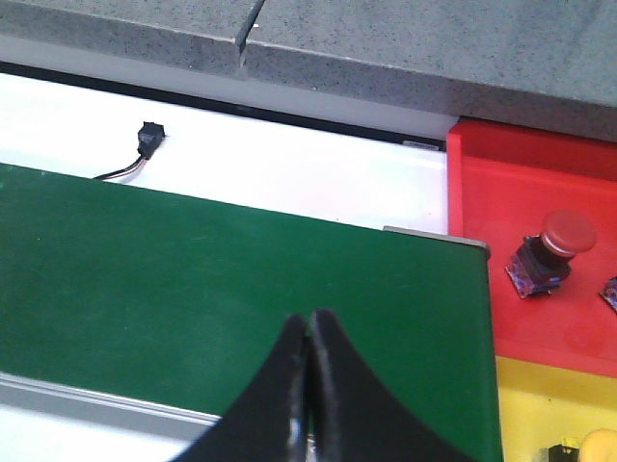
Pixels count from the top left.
the red tray near (511, 173) offset from gripper (L/R): 0.205m to the right.
L/R of the red button near (569, 235) w.r.t. gripper: Right.
the red tray near (511, 173) depth estimate: 0.475m.
gripper advance to level with the red button near (569, 235): 0.212m.
